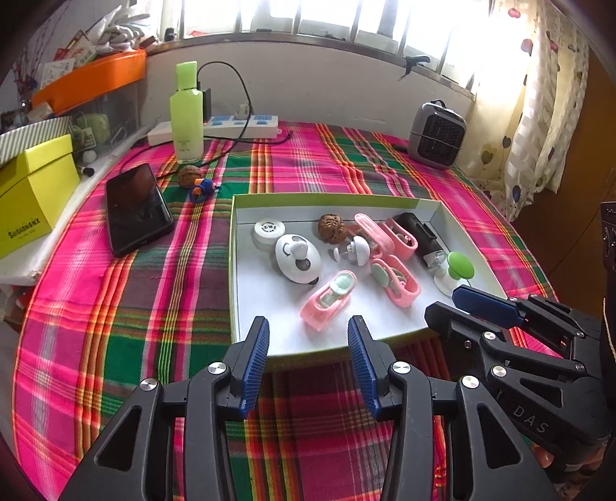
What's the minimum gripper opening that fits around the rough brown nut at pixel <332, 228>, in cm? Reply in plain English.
The true width of the rough brown nut at pixel <332, 228> is 2.6 centimeters.
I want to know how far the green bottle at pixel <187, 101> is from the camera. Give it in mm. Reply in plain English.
The green bottle at pixel <187, 101> is at a depth of 231 millimeters.
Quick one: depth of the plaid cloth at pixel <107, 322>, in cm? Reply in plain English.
The plaid cloth at pixel <107, 322> sits 13.8 centimeters from the camera.
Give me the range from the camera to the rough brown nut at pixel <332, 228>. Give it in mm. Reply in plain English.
Measured from the camera, the rough brown nut at pixel <332, 228> is 207 millimeters away.
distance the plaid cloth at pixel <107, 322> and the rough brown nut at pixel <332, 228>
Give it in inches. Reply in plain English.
The plaid cloth at pixel <107, 322> and the rough brown nut at pixel <332, 228> sit about 8.4 inches from each other.
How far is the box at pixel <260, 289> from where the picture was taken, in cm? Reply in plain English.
The range from the camera to the box at pixel <260, 289> is 18.0 centimeters.
